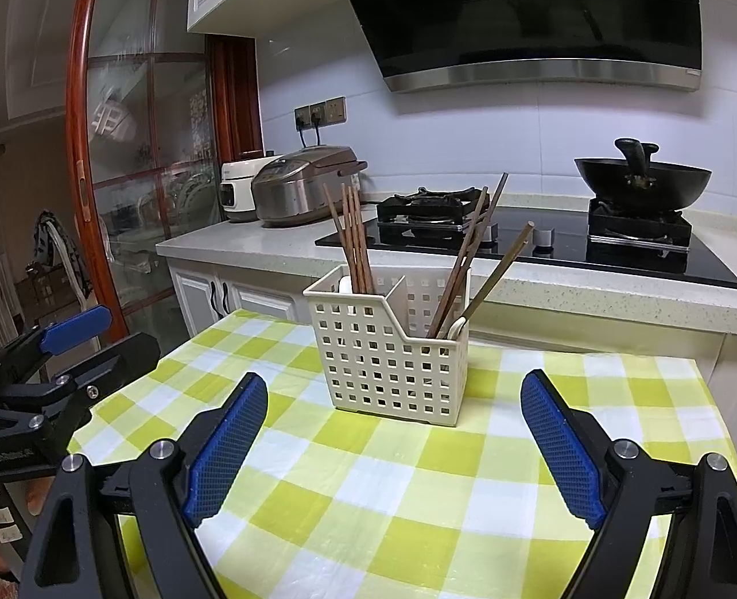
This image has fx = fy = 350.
Camera-to-point [559, 16] range? (in millimeters) -> 531 millimeters.
Camera-to-point [434, 274] range? (in millimeters) -> 362 millimeters.
Camera-to-point [125, 158] range? (in millimeters) -> 1067 millimeters.
Camera-to-point [648, 237] range? (in millimeters) -> 483 millimeters.
Camera-to-point [513, 252] range? (in millimeters) -> 232 millimeters.
Camera-to-point [174, 36] range? (in millimeters) -> 1041 millimeters.
how far away is point [567, 135] from the camera in this shot
(in millimeters) -> 781 millimeters.
